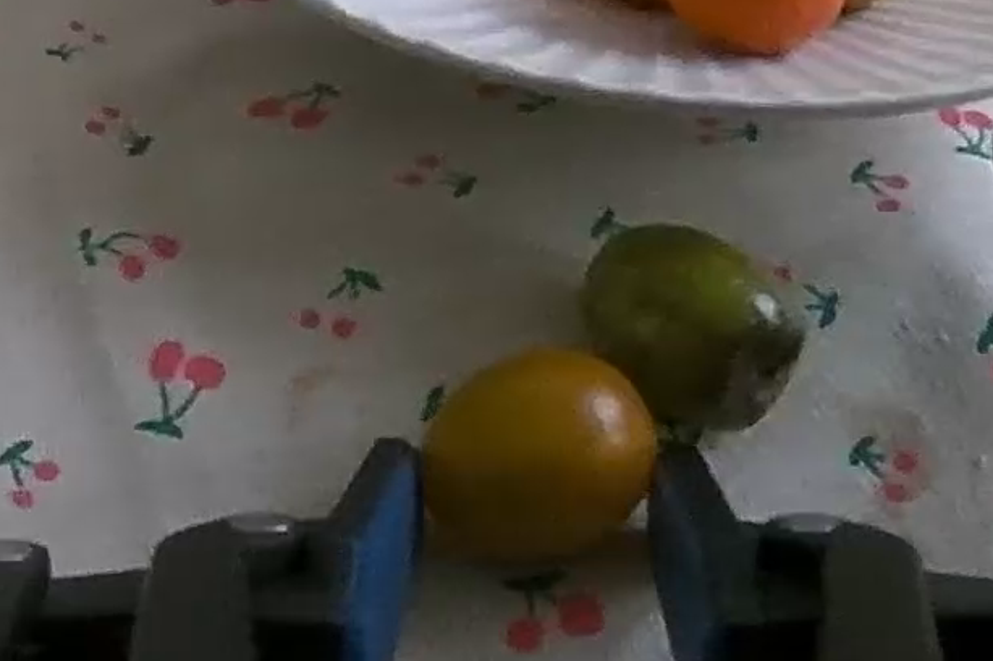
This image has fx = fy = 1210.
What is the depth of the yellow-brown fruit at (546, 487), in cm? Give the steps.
Actual size ~ 2.7 cm
Edge pixels: (501, 361), (573, 560)
Size in pixels = sqrt((573 - 501)**2 + (560 - 361)**2) = 212 px
Distance = focal length * actual size / size in pixels = 1210 * 2.7 / 212 = 15.4 cm
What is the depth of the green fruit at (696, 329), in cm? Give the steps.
Actual size ~ 3.5 cm
Edge pixels: (609, 234), (768, 408)
Size in pixels = sqrt((768 - 609)**2 + (408 - 234)**2) = 236 px
Distance = focal length * actual size / size in pixels = 1210 * 3.5 / 236 = 17.9 cm
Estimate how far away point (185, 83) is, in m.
0.230
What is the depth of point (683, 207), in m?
0.210
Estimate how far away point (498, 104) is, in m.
0.229
